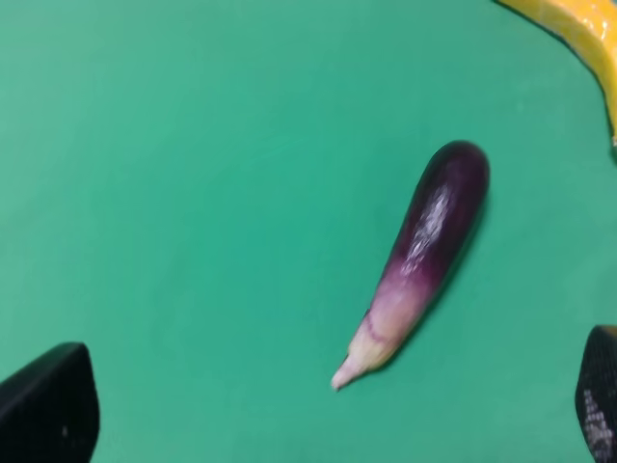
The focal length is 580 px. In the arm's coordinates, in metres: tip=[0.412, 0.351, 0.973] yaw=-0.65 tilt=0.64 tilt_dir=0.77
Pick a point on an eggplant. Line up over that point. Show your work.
Eggplant: pixel (425, 252)
Going straight down, the gripper lands at: (274, 372)
Offset right in the picture ≈ 0.086 m
Offset up in the picture ≈ 0.068 m
Picture right, in the arm's axes = (cos(yaw), sin(yaw)) = (cos(-0.65), sin(-0.65)) = (0.796, -0.605)
Picture up, in the arm's axes = (-sin(yaw), cos(yaw)) = (0.605, 0.796)
Move = offset right × picture right + offset up × picture up = 0.086 × (0.796, -0.605) + 0.068 × (0.605, 0.796) = (0.110, 0.002) m
Target = tip + move = (0.412, 0.351) + (0.110, 0.002) = (0.522, 0.353) m
Distance to move = √(0.110² + 0.002²) = 0.110 m
Lined up before the move (within 0.02 m)? 0.110 ≥ 0.02, so no
